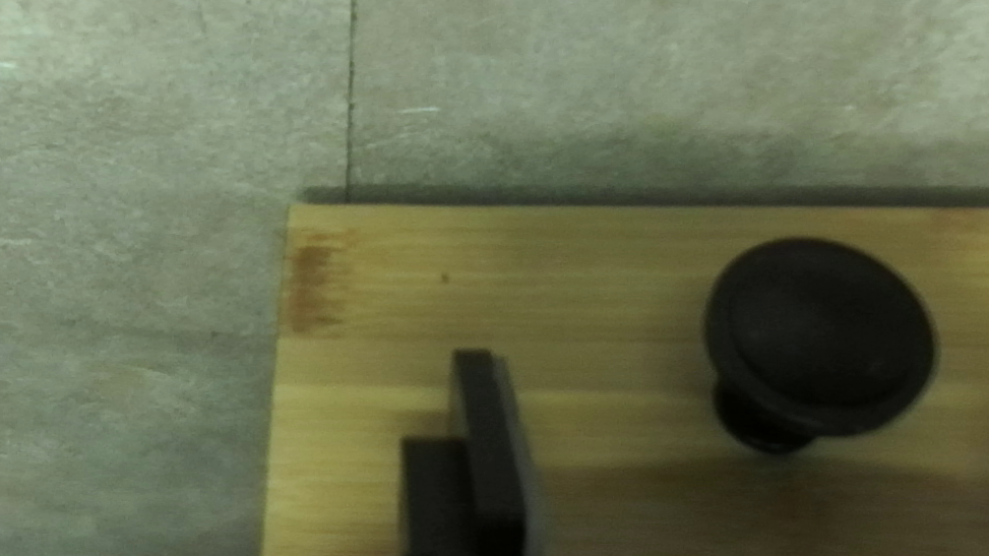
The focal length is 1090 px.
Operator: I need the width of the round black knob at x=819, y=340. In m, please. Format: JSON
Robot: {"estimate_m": 0.03}
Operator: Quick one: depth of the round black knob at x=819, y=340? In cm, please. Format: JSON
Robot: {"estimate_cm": 16}
